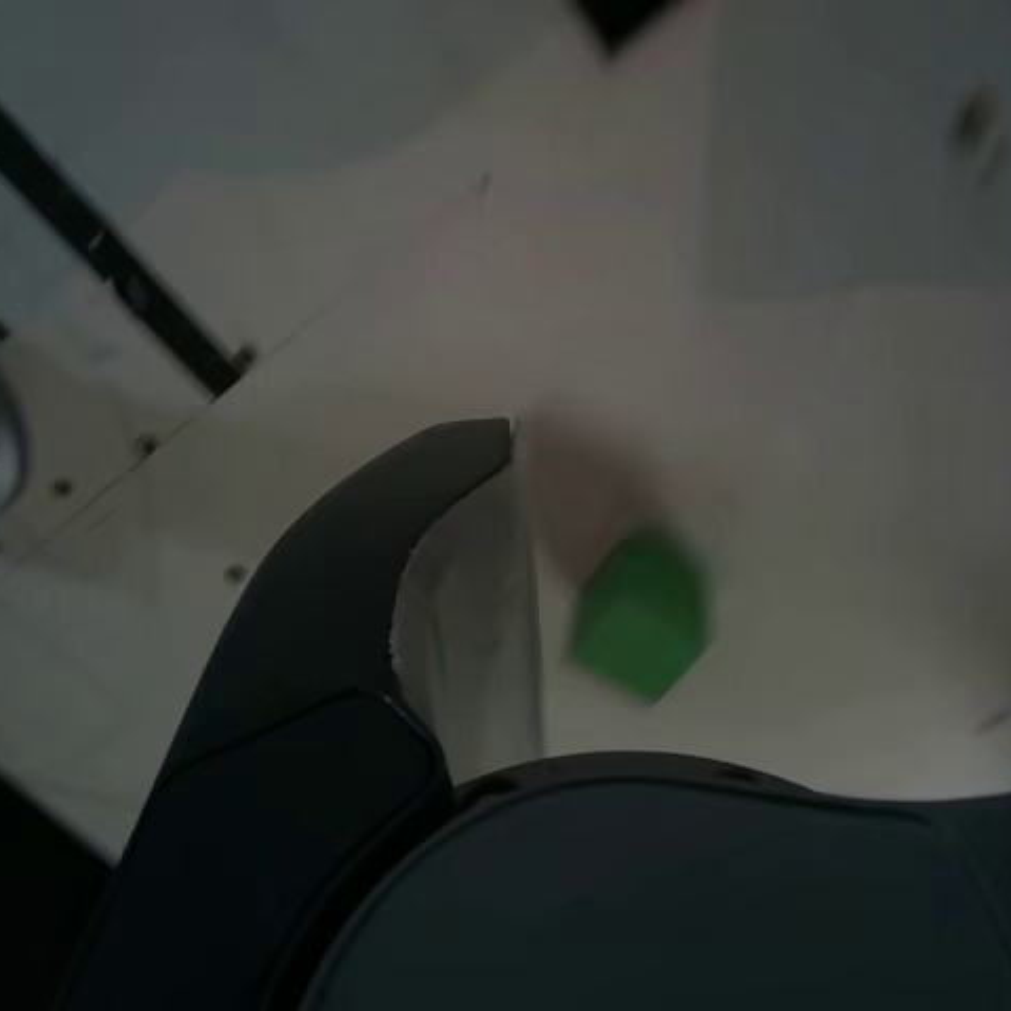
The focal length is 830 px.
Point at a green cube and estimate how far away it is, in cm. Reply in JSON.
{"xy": [641, 622], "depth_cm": 29.3}
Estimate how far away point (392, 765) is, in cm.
6.7
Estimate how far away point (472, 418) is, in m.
0.31
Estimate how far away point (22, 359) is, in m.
0.33
